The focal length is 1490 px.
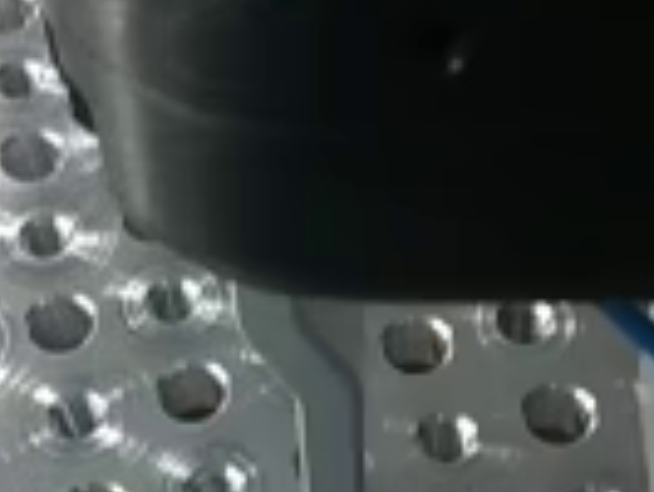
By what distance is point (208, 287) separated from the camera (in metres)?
0.19

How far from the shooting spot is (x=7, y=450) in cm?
18.0

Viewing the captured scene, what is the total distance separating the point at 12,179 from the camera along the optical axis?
20.6 centimetres

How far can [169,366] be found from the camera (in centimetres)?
18.6

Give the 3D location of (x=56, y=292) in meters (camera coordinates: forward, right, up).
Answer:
(0.194, -0.035, -0.006)

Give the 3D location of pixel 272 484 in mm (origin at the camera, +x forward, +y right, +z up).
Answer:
(175, -6, -28)

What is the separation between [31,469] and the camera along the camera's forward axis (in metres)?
0.18

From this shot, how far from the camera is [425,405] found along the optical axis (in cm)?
18.1

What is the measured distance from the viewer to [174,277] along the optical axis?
7.66 inches

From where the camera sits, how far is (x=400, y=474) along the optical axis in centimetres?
17.5

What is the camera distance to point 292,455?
178mm

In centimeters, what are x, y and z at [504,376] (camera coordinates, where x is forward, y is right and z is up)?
(18.3, 2.2, -1.6)
